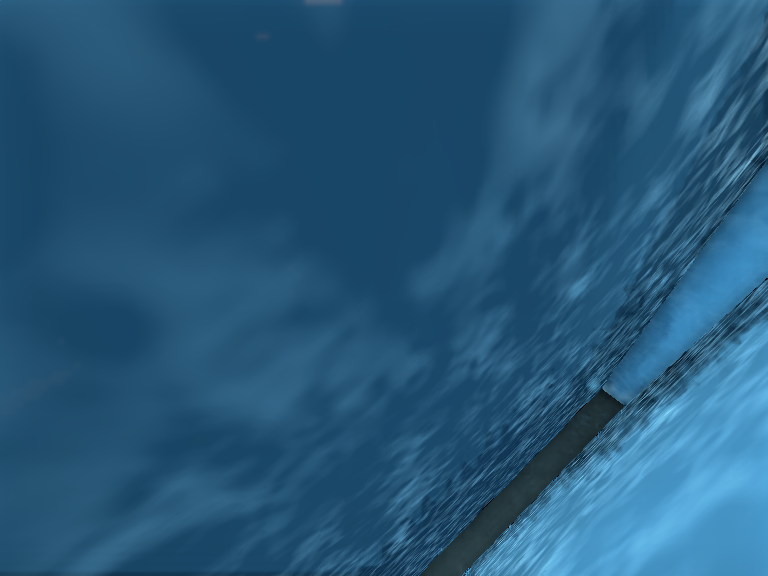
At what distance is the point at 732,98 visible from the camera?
8.31 inches

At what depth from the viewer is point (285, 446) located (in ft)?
0.423

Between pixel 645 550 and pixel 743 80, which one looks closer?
pixel 645 550

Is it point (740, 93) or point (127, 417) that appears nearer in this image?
point (127, 417)

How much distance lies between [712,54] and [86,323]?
0.271 metres

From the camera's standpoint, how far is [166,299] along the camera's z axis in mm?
68

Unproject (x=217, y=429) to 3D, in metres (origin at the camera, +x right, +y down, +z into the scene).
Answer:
(-0.053, 0.045, 0.100)

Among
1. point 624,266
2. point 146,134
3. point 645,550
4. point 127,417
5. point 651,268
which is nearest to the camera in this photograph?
point 146,134

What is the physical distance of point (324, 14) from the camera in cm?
5.6

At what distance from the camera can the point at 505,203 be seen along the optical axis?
0.123m

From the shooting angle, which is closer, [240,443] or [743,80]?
[240,443]

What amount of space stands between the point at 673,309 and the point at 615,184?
84.0 centimetres

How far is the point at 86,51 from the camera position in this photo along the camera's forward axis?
43 mm

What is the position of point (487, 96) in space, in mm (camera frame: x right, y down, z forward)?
(29, -54, 88)

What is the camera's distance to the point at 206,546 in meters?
0.137

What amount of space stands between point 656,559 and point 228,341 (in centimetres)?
14.1

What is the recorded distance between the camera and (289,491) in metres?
0.154

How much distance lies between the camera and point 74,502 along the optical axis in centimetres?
8.3

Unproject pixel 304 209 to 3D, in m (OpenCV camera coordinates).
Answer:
(-0.019, -0.019, 0.074)

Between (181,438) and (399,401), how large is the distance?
0.106 m

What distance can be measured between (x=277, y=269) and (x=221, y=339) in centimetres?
2.4

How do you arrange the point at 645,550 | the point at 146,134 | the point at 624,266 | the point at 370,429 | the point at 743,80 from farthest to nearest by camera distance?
the point at 624,266
the point at 743,80
the point at 370,429
the point at 645,550
the point at 146,134

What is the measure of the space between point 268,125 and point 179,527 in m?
0.145
